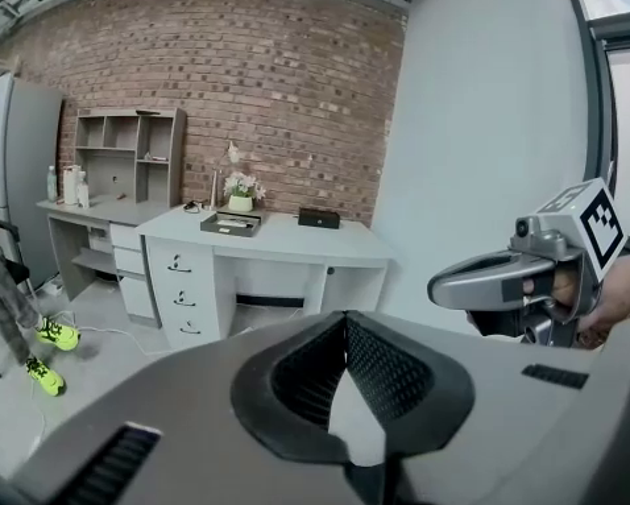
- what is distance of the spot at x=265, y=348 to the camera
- About 2.8 inches
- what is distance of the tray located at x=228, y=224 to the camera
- About 35.6 inches
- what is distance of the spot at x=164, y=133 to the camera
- About 39.9 inches
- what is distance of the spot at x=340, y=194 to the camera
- About 53.3 inches
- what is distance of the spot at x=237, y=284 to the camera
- About 57.8 inches
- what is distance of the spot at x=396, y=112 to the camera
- About 43.5 inches
